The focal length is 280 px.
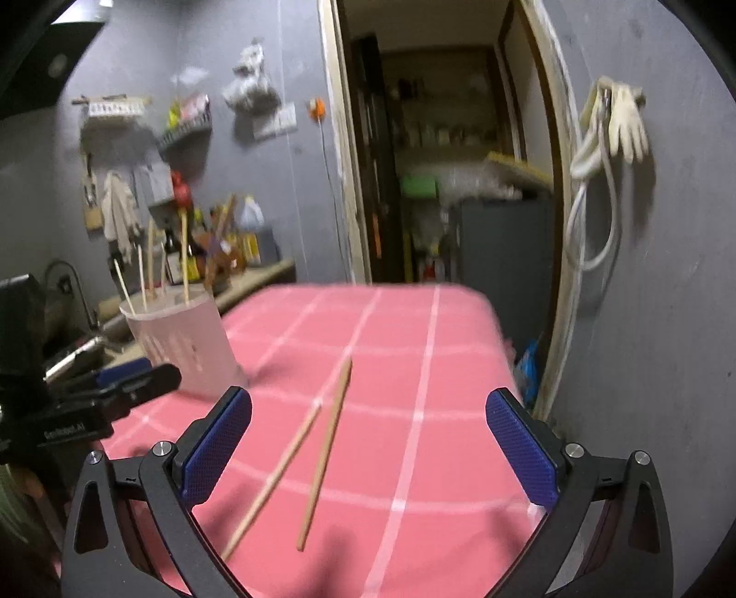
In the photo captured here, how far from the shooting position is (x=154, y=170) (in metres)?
0.763

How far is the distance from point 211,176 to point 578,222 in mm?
1311

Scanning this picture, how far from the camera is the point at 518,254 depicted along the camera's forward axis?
109.6 cm

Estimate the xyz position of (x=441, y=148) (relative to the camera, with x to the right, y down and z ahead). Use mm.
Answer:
(558, -1167, 1789)

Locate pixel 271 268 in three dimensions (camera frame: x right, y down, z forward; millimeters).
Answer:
(-311, -130, 900)

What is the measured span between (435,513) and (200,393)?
0.995 ft

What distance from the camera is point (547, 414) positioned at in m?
0.938

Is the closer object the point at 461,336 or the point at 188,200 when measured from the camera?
the point at 461,336

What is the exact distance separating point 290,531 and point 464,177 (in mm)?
1363

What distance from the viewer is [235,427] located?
0.289 feet

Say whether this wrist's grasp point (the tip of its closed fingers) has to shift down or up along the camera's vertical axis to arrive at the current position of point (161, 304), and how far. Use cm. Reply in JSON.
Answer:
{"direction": "up", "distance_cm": 4.1}

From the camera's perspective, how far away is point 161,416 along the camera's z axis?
27.3 centimetres

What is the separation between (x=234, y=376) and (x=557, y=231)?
39.28 inches

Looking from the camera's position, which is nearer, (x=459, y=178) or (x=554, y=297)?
(x=554, y=297)

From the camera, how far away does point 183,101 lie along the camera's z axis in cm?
75.7

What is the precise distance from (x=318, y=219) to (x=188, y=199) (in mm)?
601

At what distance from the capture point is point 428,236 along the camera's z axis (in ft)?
6.701

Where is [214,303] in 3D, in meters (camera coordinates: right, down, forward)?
(-0.169, -0.004, 0.285)

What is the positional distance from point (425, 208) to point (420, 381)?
188.6 cm

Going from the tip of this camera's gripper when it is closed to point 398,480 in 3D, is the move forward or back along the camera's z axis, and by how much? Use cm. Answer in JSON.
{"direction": "forward", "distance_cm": 6.3}

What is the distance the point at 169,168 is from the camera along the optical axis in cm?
82.9

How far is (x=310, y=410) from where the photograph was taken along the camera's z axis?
0.920 ft

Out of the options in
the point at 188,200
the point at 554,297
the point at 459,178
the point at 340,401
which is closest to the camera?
the point at 340,401

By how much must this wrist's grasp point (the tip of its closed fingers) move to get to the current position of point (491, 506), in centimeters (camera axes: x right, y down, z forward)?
(8.8, 10.5, 2.0)

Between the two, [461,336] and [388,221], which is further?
[388,221]

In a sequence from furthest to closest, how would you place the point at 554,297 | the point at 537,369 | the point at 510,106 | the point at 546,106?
the point at 510,106 > the point at 537,369 > the point at 554,297 > the point at 546,106

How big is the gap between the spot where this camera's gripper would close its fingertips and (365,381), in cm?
19.4
